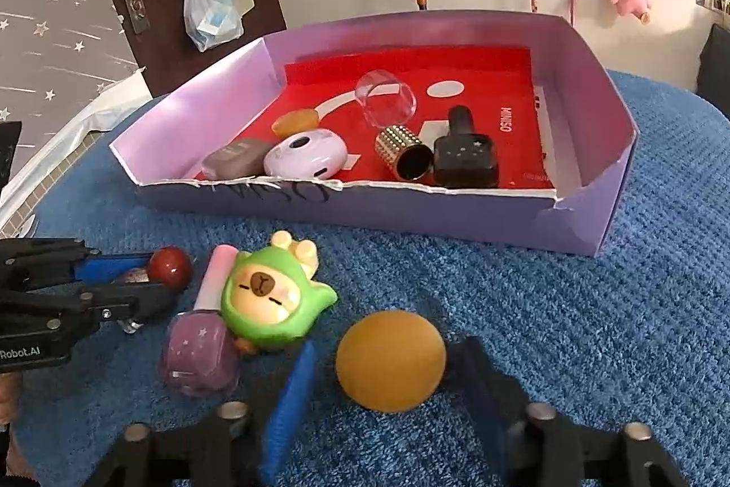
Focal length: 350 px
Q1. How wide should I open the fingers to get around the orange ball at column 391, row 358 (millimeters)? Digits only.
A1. 37

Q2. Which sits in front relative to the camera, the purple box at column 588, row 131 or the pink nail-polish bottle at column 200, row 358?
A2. pink nail-polish bottle

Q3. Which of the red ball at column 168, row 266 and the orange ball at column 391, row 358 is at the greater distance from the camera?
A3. red ball

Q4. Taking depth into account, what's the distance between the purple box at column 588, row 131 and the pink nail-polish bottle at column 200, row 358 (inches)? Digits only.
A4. 8.8

